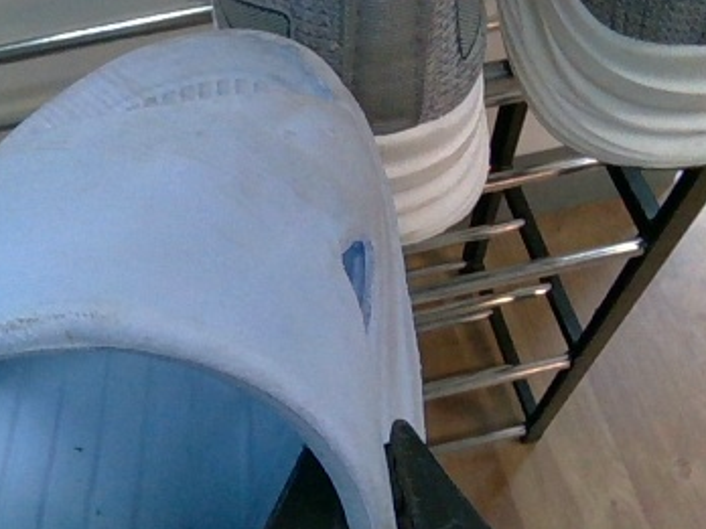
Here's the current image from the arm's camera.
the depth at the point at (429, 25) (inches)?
7.6
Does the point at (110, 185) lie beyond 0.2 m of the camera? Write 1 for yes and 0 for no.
0
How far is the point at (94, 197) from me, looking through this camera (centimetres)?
8.6
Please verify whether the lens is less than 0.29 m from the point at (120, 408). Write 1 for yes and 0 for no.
1
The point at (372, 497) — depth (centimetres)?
7.6
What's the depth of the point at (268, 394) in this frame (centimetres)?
7.2
